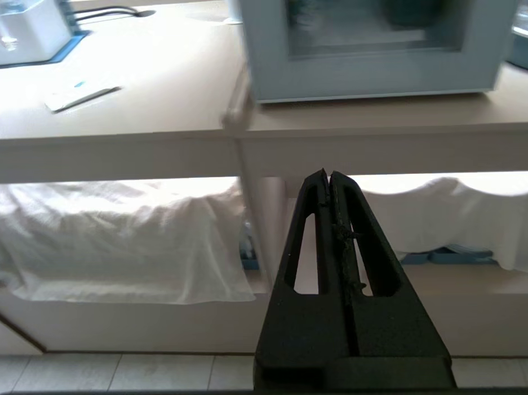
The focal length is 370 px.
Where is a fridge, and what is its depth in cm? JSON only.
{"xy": [375, 50], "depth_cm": 54.3}
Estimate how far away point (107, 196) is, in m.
0.964
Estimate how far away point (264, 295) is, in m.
0.945
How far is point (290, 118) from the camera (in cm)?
58.8
